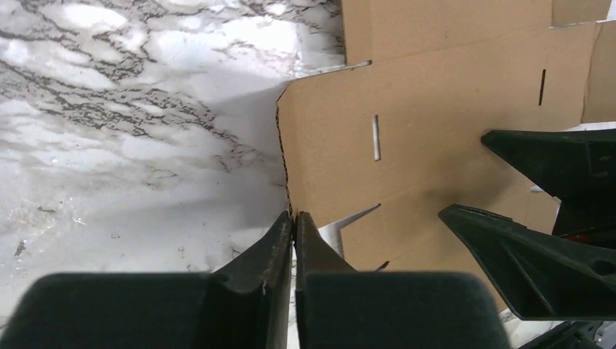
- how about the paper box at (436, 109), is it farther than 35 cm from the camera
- No.
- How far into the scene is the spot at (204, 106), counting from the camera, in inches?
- Approximately 5.9 in.
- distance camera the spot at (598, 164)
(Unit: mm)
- Estimated at 208 mm.
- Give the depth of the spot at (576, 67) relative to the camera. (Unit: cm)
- Roughly 28.0 cm.
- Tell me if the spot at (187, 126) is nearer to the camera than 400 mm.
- Yes.
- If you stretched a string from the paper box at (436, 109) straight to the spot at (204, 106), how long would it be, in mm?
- About 153 mm apart.
